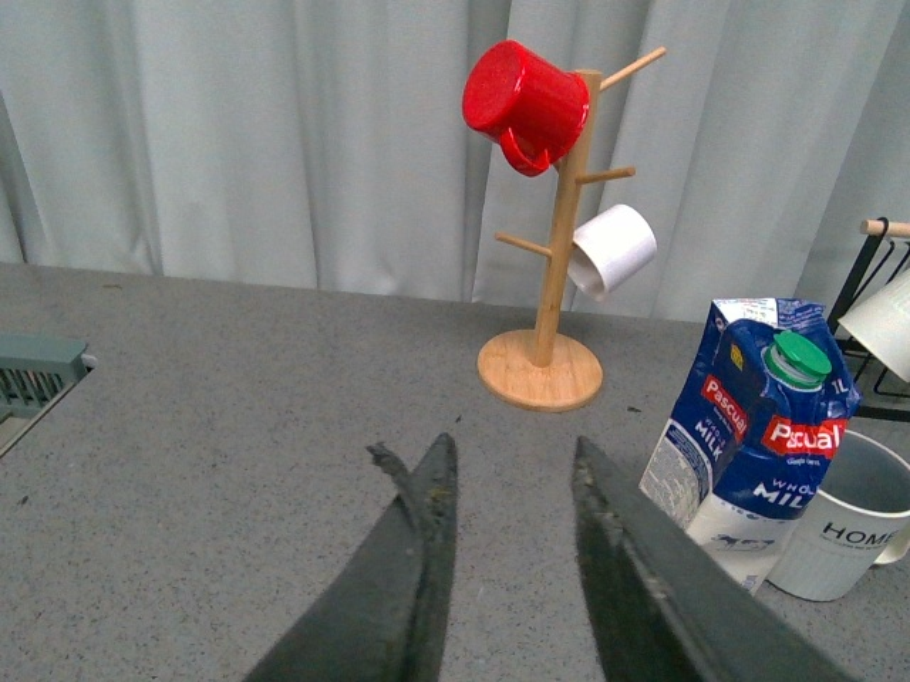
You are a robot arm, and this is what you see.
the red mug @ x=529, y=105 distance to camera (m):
0.397
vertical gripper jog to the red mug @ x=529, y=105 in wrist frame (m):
0.017 up
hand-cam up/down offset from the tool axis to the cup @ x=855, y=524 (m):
0.197 down
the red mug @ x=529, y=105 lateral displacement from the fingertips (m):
0.043 to the right
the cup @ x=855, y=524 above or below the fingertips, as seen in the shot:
below
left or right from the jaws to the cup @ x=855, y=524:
right
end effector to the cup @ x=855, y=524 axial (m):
0.164
